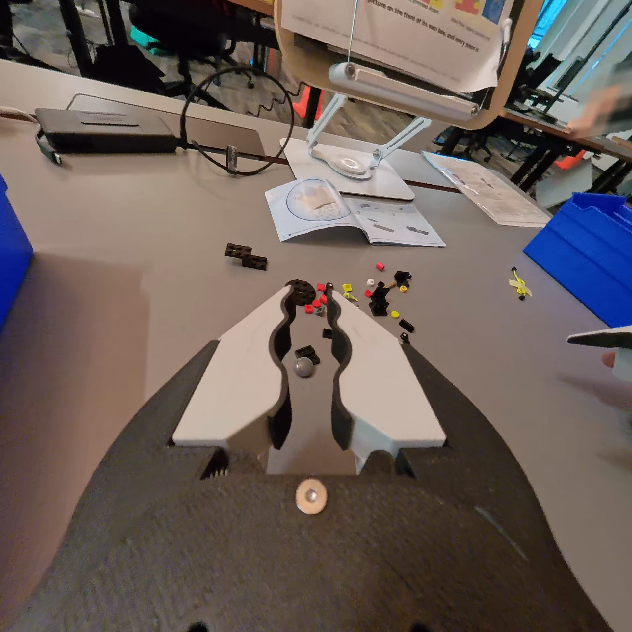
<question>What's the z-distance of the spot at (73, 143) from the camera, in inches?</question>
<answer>About 11.4 in.</answer>
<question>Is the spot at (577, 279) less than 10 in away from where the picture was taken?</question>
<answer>Nope.</answer>
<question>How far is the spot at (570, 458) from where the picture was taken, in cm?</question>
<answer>About 23.1 cm.</answer>
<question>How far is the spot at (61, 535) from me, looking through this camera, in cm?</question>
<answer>About 12.6 cm.</answer>
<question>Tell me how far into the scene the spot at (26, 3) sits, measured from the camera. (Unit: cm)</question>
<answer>About 140.3 cm.</answer>
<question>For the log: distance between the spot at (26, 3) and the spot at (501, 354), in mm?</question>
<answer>About 2669 mm.</answer>
